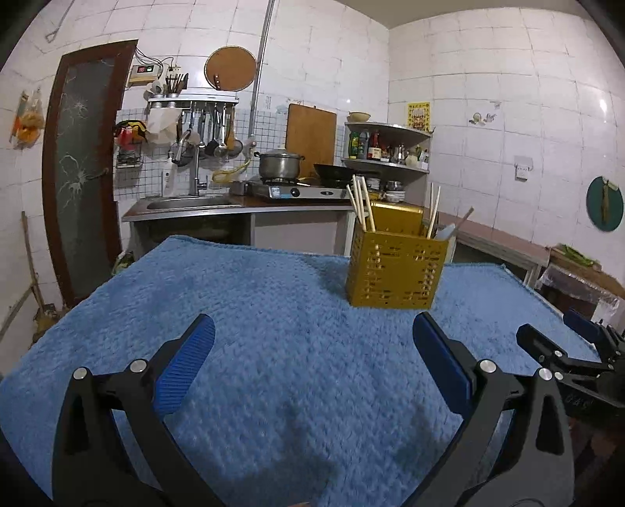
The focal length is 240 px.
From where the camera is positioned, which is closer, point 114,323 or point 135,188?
point 114,323

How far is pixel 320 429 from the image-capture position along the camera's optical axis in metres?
0.176

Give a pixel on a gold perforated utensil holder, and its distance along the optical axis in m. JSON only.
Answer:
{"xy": [395, 268], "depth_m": 0.366}

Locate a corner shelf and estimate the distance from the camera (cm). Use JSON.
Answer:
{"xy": [386, 144], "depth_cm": 185.7}

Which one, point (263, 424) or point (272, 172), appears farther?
point (272, 172)

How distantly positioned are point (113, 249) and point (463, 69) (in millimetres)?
2955

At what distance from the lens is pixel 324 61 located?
5.098ft

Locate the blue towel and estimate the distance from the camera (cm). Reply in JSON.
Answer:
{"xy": [254, 319], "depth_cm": 32.8}

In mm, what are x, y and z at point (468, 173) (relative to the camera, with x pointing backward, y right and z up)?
(-1502, 1195, 577)

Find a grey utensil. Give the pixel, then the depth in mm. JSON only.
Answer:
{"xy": [446, 232], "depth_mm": 359}

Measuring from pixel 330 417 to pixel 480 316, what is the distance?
35.3 centimetres

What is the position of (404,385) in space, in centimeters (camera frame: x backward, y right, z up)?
(-23.0, 10.5, -15.6)

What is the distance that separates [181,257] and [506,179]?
1.897m

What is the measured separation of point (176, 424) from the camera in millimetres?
150

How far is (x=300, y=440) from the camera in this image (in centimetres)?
16.3

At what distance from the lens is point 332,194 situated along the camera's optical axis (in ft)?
4.570

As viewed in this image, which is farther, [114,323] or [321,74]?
[321,74]

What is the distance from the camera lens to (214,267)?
0.462 metres

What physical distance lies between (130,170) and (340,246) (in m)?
1.448

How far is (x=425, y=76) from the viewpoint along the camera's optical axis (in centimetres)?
158.9

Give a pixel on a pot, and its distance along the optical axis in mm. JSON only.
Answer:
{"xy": [279, 166], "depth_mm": 1292}

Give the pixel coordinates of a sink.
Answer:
(186,202)

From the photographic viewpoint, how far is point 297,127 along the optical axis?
5.348 feet
